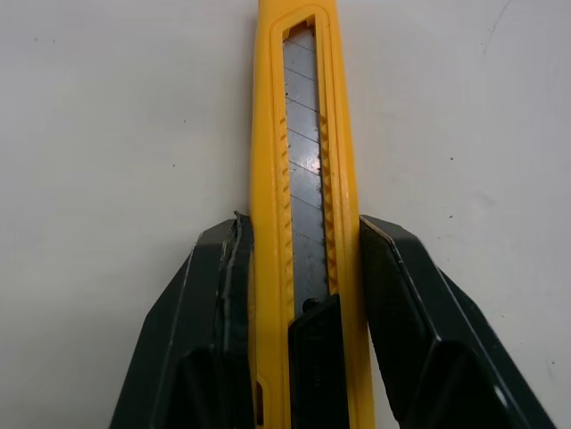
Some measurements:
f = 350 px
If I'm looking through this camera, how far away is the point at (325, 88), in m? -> Looks like 0.103 m.
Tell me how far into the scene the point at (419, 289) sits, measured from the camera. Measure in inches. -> Looks like 2.5 in.
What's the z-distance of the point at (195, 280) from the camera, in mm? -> The point at (195, 280) sits about 65 mm away.
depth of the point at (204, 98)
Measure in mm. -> The camera is 106 mm from the point at (204, 98).
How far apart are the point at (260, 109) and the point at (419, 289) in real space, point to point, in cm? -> It's about 6.8 cm.
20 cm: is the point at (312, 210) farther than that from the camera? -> Nope.
